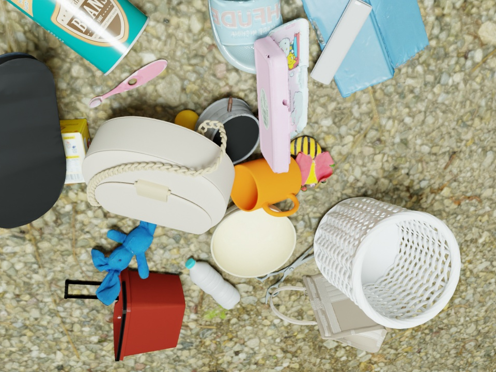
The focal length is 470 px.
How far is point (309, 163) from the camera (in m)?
0.799
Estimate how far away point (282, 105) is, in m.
0.646
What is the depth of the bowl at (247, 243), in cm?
84.9
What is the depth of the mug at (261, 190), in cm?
77.0
